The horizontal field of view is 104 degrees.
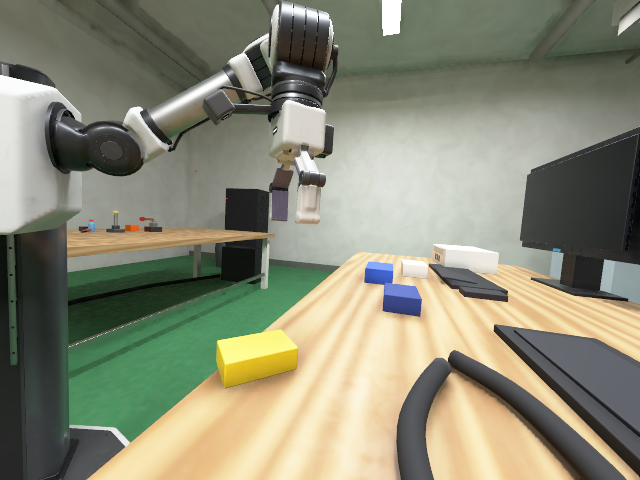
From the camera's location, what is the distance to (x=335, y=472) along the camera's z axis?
0.631 ft

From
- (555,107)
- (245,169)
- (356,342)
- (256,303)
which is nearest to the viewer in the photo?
(356,342)

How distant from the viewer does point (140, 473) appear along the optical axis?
0.18 metres

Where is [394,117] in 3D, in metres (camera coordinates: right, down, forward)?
(1.322, -2.174, 4.426)

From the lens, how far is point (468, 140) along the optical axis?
414.1 cm

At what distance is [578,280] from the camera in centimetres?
88.9

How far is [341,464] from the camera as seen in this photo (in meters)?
0.20

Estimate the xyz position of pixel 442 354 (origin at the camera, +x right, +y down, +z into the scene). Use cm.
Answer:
(18.8, 17.6, 38.4)

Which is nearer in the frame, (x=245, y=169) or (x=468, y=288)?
(x=468, y=288)

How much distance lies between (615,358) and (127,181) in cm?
562.3

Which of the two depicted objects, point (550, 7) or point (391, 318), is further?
point (550, 7)

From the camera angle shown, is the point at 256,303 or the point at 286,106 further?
the point at 256,303

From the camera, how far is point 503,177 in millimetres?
4037

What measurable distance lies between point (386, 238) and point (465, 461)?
450.6 centimetres

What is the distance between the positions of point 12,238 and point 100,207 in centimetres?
446.6

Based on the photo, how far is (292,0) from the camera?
3084 mm

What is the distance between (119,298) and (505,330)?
132.50 inches

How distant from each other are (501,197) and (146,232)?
492.9 cm

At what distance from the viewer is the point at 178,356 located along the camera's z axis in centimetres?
165.3

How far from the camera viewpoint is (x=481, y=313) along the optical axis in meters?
0.59

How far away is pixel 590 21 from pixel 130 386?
5932mm

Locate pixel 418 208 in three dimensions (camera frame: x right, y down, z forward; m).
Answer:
(1.738, -0.556, 4.401)

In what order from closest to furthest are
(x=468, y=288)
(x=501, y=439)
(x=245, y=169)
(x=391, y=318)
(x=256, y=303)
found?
(x=501, y=439) < (x=391, y=318) < (x=468, y=288) < (x=256, y=303) < (x=245, y=169)
